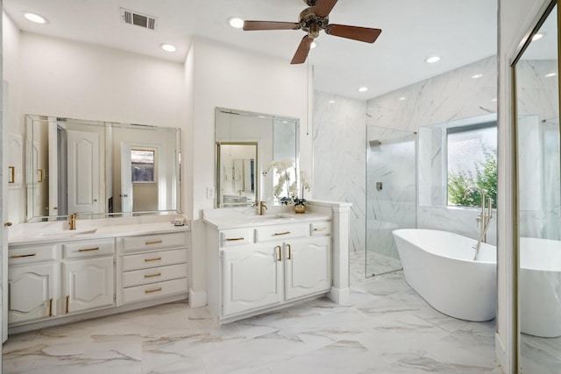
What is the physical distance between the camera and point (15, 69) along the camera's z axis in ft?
7.81

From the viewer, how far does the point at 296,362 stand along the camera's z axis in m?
1.86

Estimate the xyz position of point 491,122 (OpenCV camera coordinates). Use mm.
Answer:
(2673, -823, 3377)

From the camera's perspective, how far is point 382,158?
3.74 meters

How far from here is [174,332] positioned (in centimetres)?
223

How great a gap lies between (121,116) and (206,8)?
1475 mm

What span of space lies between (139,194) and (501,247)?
332 centimetres

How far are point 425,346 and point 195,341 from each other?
5.85ft

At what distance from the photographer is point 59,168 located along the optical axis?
260 cm

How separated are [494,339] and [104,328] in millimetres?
3206

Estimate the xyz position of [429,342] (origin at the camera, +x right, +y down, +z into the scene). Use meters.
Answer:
(1.17, 1.22, 2.08)

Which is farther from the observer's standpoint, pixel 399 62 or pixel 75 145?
pixel 399 62

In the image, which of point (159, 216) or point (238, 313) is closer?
point (238, 313)

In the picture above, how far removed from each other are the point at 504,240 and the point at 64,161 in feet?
12.4

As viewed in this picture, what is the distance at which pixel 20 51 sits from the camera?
2.48 m

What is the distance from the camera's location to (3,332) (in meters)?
2.05

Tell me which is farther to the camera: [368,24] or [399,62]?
[399,62]

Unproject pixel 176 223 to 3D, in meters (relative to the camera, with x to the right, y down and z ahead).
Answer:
(-1.09, 0.39, 2.79)

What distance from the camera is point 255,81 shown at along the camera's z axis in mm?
3014

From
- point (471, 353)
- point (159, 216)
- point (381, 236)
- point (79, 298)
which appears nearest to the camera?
point (471, 353)

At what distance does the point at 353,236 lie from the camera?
4496 millimetres

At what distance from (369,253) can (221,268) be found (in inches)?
87.3

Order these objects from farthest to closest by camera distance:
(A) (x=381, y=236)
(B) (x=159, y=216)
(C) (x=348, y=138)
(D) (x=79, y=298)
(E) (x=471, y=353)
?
(C) (x=348, y=138) > (A) (x=381, y=236) > (B) (x=159, y=216) > (D) (x=79, y=298) > (E) (x=471, y=353)
